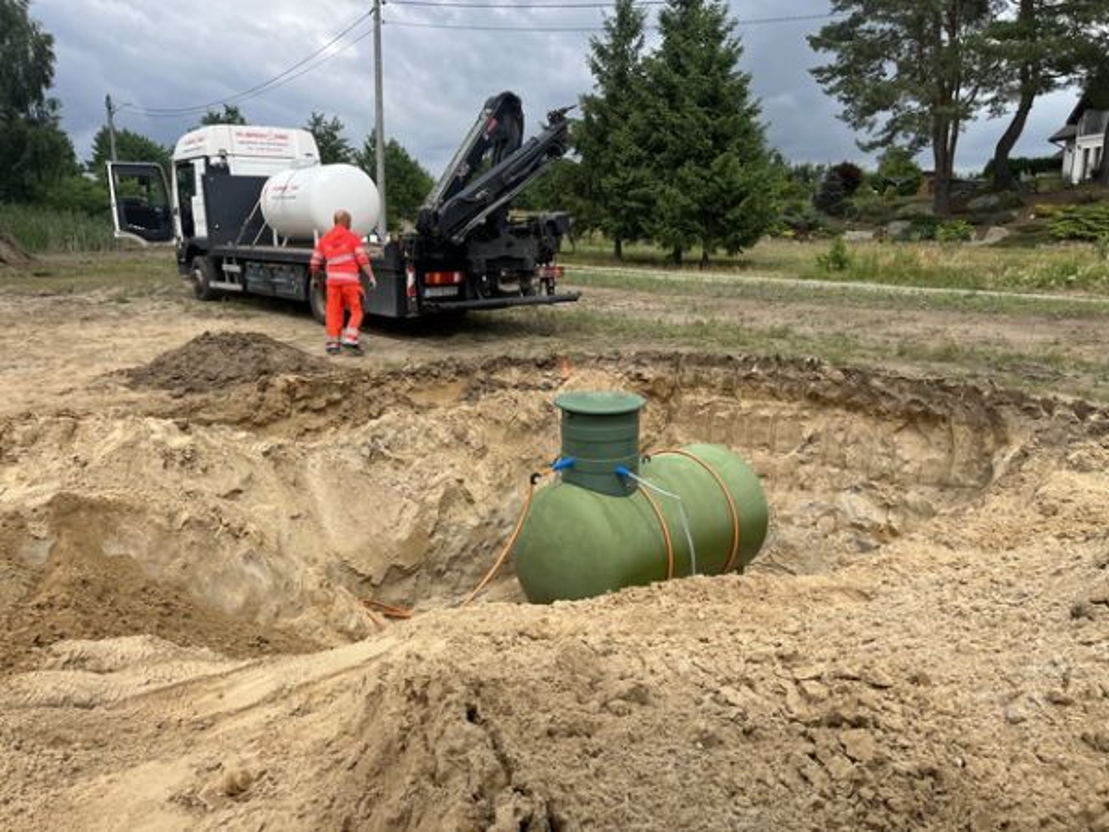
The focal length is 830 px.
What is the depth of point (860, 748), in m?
2.83
